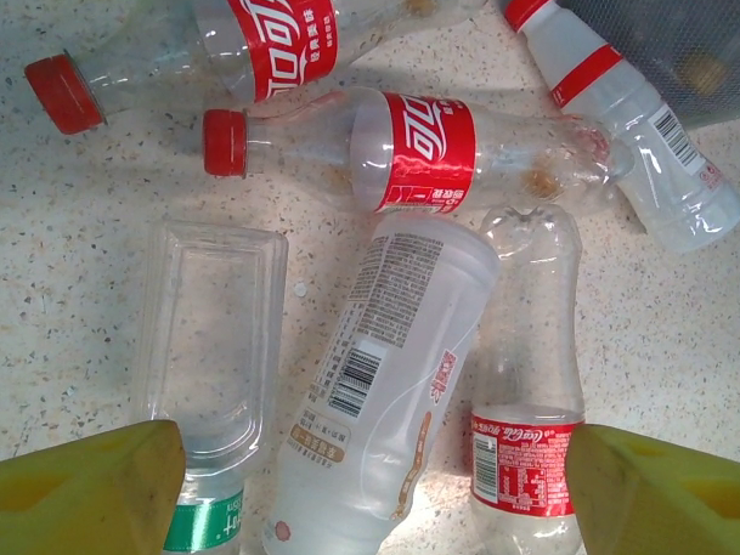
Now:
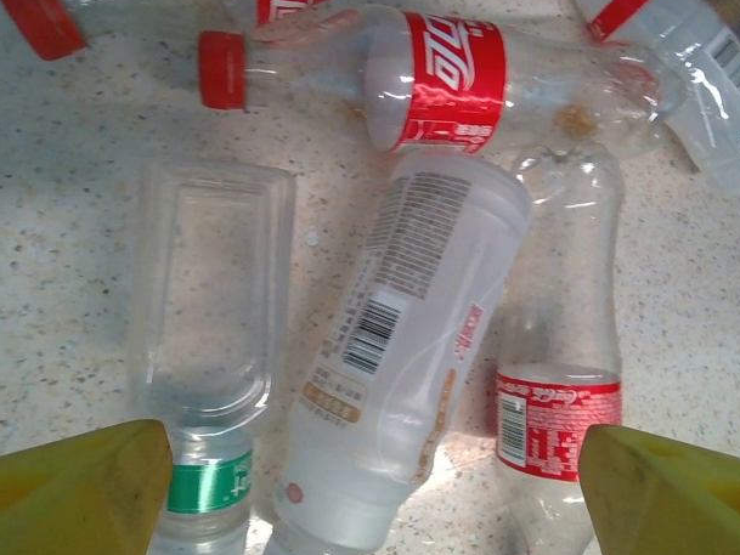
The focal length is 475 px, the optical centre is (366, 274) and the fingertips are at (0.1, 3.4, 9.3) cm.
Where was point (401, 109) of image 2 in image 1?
[383, 176]
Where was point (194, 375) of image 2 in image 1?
[188, 418]
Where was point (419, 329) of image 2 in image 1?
[398, 375]
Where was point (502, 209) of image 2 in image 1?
[471, 266]
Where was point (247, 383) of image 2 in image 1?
[238, 425]
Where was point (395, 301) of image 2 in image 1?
[376, 350]
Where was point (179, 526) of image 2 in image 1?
out of view
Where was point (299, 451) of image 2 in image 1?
[287, 490]
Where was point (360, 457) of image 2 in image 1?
[344, 495]
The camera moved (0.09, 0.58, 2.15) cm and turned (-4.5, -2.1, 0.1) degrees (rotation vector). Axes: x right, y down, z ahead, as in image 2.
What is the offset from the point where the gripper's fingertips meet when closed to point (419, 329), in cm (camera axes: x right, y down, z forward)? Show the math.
In image 1: (398, 375)
Lens distortion: small
Corrected for the turn = (398, 375) rotated by (4.5, 2.1, -0.1) degrees = (415, 337)
Parallax in y = 337 − 329 = 8 px, too small to triangulate
Estimated depth ≈ 19.0 cm
Right of the camera = (x − centre x) × depth ÷ focal length = (419 − 366) × 19.0 ÷ 475 = 2.1 cm
Down from the camera = (y − centre y) × depth ÷ focal length = (329 − 274) × 19.0 ÷ 475 = 2.2 cm
From the fingertips = (right, down, depth) − fingertips = (2.1, 2.2, 19.0) − (0.1, 3.4, 9.3) = (2.0, -1.2, 9.7) cm
Between the fingers? no
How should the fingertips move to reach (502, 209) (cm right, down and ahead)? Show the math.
In image 1: (471, 266)
Lens distortion: small
Corrected for the turn = (471, 266) rotated by (4.5, 2.1, -0.1) degrees = (490, 228)
Parallax in y = 228 − 209 = 19 px
Pixels from centre = 228 − 274 = -46 px
Depth = (focal length × move down − pixels from centre × move ahead) ÷ parallax = (475 × 0.58 − (-46) × 2.15) ÷ 19 = (275.5 − (-98.9)) ÷ 19 = 374.4 ÷ 19 = 19.7 cm
Right of the camera = (x − centre x) × depth ÷ focal length = (502 − 366) × 19.7 ÷ 475 = 5.6 cm
Down from the camera = (y − centre y) × depth ÷ focal length = (209 − 274) × 19.7 ÷ 475 = -2.7 cm
From the fingertips = (right, down, depth) − fingertips = (5.6, -2.7, 19.7) − (0.1, 3.4, 9.3) = (5.5, -6.1, 10.4) cm
Between the fingers? no
